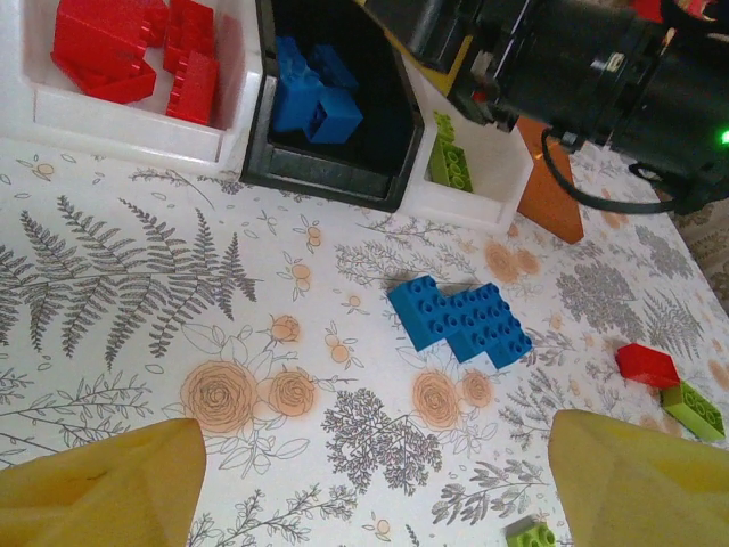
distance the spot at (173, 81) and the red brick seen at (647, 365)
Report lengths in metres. 0.478
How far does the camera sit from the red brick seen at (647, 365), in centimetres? 43.1
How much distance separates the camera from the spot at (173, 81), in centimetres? 29.0
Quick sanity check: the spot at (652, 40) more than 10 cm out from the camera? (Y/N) Y
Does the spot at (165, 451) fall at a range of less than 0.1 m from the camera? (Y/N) Y
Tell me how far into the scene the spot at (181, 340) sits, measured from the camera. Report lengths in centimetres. 24.0
